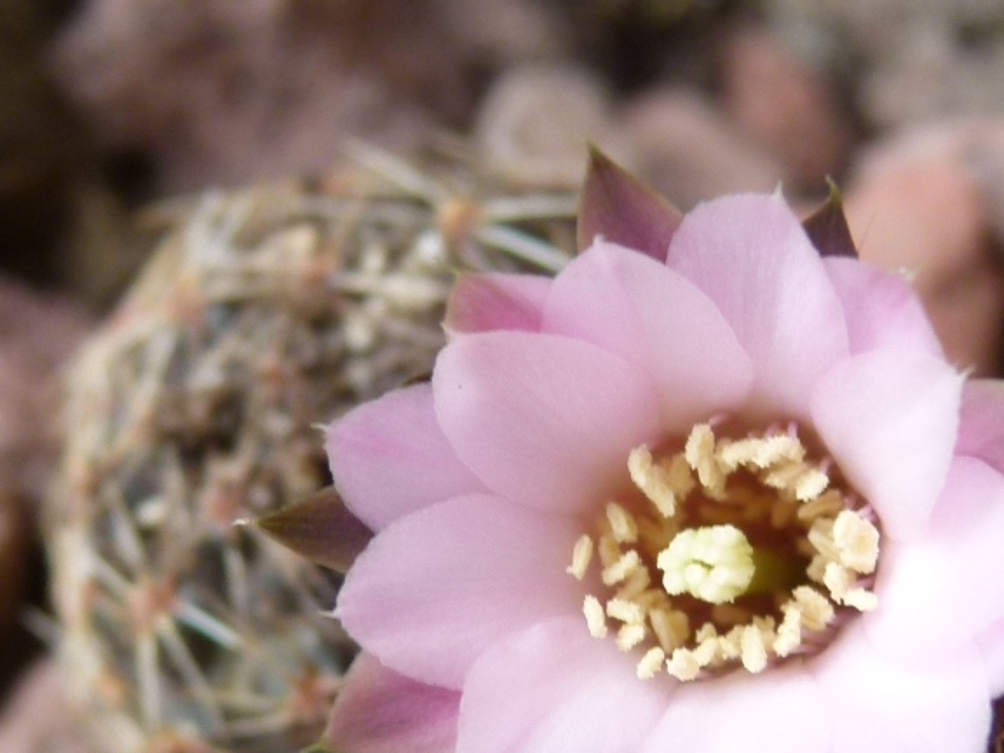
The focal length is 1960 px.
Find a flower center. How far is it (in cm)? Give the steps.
Pixel: (727, 556)
Endpoints: (577, 577), (870, 522)
Size in pixels = sqrt((870 - 577)^2 + (577 - 522)^2) = 298 px
True size: about 1.5 cm
Depth = focal length * true size / size in pixels = 1960 * 1.5 / 298 = 9.9 cm
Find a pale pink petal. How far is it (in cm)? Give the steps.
Pixel: (457, 584)
Endpoints: (345, 628), (576, 537)
Size in pixels = sqrt((576 - 345)^2 + (628 - 537)^2) = 248 px
True size: about 1.1 cm
Depth = focal length * true size / size in pixels = 1960 * 1.1 / 248 = 8.7 cm
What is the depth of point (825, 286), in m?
0.086
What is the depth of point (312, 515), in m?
0.091
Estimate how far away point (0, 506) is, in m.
0.136
